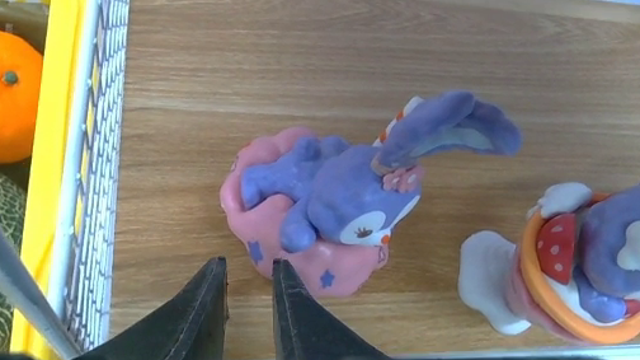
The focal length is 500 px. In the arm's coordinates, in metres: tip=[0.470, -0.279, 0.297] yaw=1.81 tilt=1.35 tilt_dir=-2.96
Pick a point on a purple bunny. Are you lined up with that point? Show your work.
Purple bunny: pixel (352, 191)
Where the gripper would land if it went straight down: (235, 295)
Offset right in the picture ~ 0.022 m
Offset up in the picture ~ 0.015 m
Picture right, in the arm's axes = (cos(yaw), sin(yaw)) = (cos(1.81), sin(1.81)) = (-0.237, 0.972)
Picture up, in the arm's axes = (-sin(yaw), cos(yaw)) = (-0.972, -0.237)
Move = offset right * picture right + offset up * picture up = 0.022 * (-0.237, 0.972) + 0.015 * (-0.972, -0.237) = (-0.020, 0.018) m
Target = tip + move = (0.470, -0.279) + (-0.020, 0.018) = (0.450, -0.261) m
Length of the move = sqrt((-0.020)**2 + 0.018**2) = 0.027 m
Lined up (within 0.02 m)? 0.027 >= 0.02, so no
